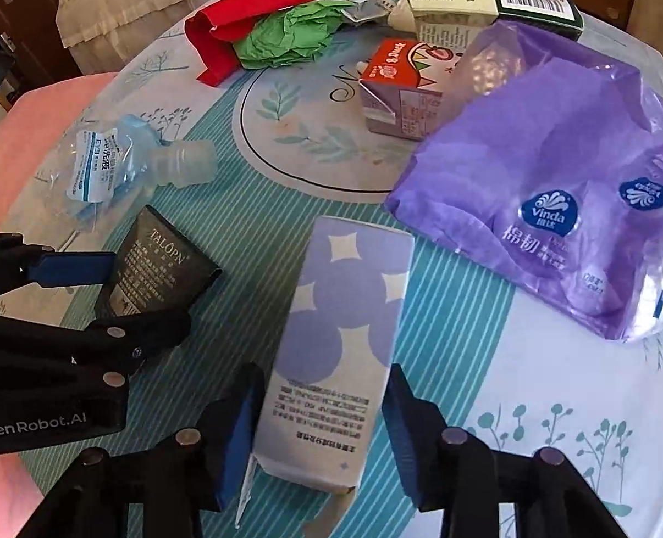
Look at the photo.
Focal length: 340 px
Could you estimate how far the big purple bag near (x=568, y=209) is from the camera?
Around 106 mm
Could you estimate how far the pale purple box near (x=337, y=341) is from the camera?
Around 101 mm
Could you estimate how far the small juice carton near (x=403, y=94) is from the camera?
Around 146 mm
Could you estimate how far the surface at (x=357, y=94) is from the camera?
Around 199 mm
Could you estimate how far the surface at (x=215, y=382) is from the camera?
Around 137 mm
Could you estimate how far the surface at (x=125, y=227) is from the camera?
Around 190 mm
